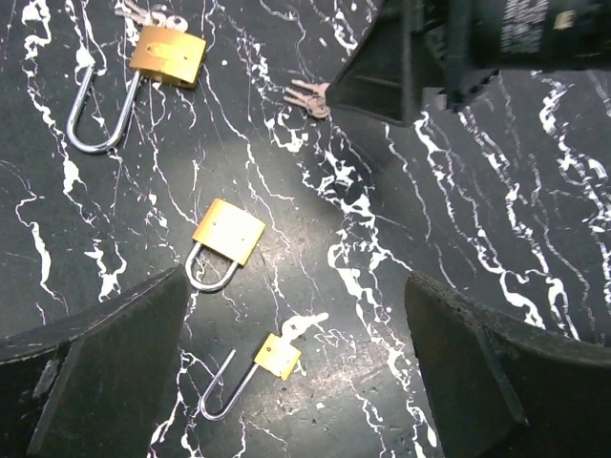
Which side, right or left, should the arm veer to deliberately nudge the small padlock at pixel x=168, y=54?
left
To crop the small padlock at pixel x=168, y=54 out of the photo while keeping the brass padlock at pixel x=227, y=231, which edge should you trim from: top or bottom?
top
